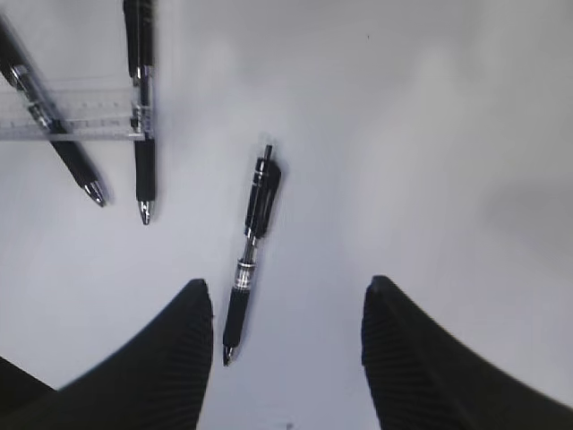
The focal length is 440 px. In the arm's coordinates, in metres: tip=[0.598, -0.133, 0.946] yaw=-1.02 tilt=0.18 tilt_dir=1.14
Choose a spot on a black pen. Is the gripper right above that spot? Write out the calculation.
Black pen: at (252, 255)
Going straight down, the gripper lands at: (305, 173)
Gap right in the picture ≈ -0.032 m
Gap up in the picture ≈ -0.051 m
Picture right, in the arm's axes = (cos(yaw), sin(yaw)) = (cos(-1.02), sin(-1.02)) = (0.523, -0.852)
Picture up, in the arm's axes = (-sin(yaw), cos(yaw)) = (0.852, 0.523)
Move = gap right × picture right + gap up × picture up = -0.032 × (0.523, -0.852) + (-0.051) × (0.852, 0.523) = (-0.060, 0.001) m
Goal = tip + move = (0.598, -0.133) + (-0.060, 0.001) = (0.538, -0.132) m
Length of the move = √((-0.060)² + 0.001²) = 0.060 m
Lined up (within 0.02 m)? 0.060 ≥ 0.02, so no
